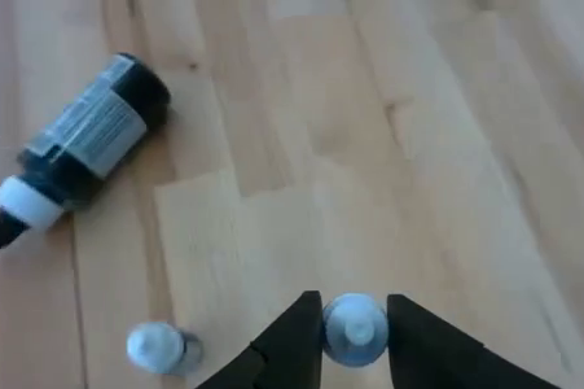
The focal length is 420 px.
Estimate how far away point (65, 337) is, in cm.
18.5
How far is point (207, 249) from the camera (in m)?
0.196
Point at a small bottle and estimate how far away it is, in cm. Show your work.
Pixel: (352, 327)
Edge pixels: (355, 293), (355, 367)
Size in the image = 367 - 293 = 74 px
True size ~ 1.7 cm
Distance = focal length * true size / size in the image = 420 * 1.7 / 74 = 9.6 cm
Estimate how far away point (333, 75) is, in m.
0.224
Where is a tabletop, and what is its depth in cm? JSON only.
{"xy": [519, 195], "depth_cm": 19.9}
